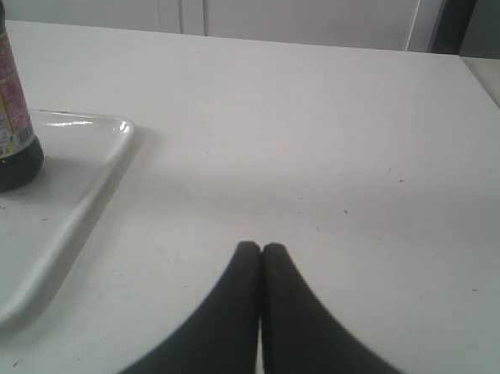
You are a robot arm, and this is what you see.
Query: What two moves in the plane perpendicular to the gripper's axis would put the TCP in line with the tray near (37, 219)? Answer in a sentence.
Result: Move 6.9 inches to the left and 3.4 inches down.
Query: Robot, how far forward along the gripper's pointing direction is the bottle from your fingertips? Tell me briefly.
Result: About 8.9 inches, forward only.
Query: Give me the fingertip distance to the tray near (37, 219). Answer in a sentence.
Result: That's about 11.1 inches.
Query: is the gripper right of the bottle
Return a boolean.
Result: True
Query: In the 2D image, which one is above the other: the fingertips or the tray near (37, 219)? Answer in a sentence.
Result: In the 2D image, the tray near (37, 219) is above the fingertips.
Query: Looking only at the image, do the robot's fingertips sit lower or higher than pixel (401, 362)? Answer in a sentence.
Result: The robot's fingertips are higher in the image.
